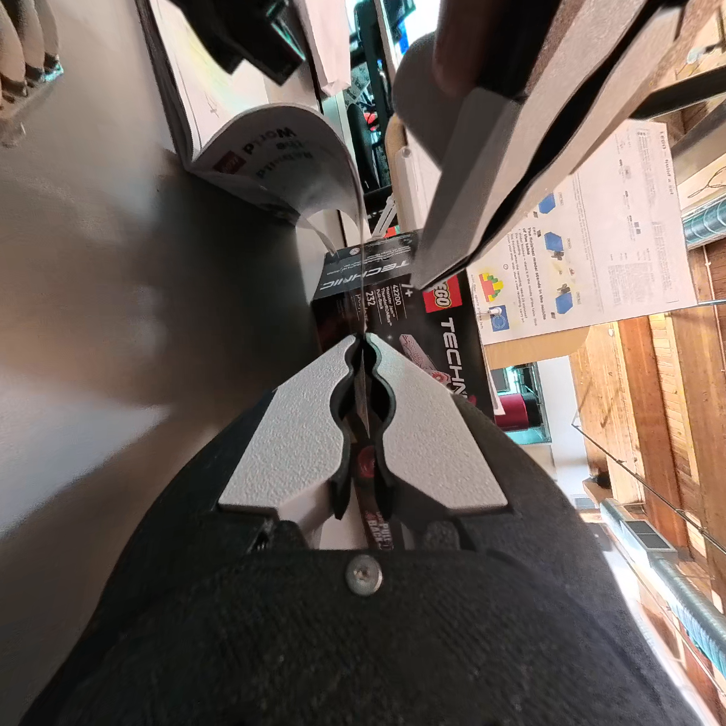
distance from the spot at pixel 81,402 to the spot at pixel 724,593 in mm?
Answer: around 5993 mm
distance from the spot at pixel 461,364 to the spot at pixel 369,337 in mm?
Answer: around 154 mm
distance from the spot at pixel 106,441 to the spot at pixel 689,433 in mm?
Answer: around 5256 mm
